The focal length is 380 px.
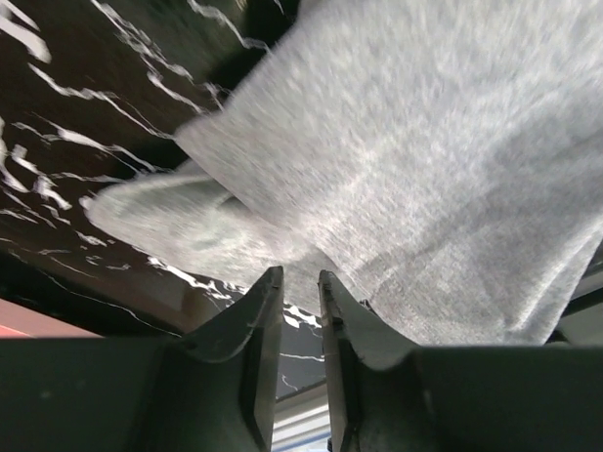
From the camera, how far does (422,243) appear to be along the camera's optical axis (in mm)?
176

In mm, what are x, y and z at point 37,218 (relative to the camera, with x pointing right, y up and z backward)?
(-138, 4, -198)

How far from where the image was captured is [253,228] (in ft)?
0.66

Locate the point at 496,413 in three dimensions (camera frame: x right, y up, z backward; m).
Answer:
(0.016, -0.015, -0.030)

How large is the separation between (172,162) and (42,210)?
7.9cm

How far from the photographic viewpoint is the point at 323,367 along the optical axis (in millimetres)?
310

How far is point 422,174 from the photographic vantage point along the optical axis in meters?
0.15

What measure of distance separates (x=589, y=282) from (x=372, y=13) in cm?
23.1

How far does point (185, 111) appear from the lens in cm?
15.8

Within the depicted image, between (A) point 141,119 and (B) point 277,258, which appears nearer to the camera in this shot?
(A) point 141,119

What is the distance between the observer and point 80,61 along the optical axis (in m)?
0.14

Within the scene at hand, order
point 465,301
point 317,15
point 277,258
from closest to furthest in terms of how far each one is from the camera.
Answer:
point 317,15 < point 465,301 < point 277,258

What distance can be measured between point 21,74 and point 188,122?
6.3 centimetres

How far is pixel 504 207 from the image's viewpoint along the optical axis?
0.16 m

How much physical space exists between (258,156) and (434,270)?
99 millimetres

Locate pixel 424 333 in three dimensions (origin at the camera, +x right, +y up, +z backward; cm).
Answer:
(6.0, -5.3, -18.5)

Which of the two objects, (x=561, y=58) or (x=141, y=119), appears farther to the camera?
(x=141, y=119)

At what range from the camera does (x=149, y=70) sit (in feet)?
0.48

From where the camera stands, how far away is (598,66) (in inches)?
4.92

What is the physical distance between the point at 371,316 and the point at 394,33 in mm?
80

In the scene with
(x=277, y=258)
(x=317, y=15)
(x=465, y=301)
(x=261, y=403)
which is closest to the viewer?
(x=261, y=403)

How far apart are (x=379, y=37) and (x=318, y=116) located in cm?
2.9

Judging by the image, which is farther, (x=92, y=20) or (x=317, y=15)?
(x=92, y=20)
